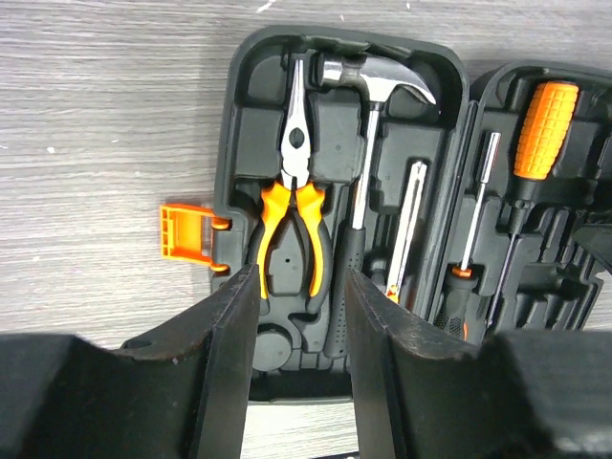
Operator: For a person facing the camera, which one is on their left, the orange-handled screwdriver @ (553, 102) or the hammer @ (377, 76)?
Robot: the orange-handled screwdriver
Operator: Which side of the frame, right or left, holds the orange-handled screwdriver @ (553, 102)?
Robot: right
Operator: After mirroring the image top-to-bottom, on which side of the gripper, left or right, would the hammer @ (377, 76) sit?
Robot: right
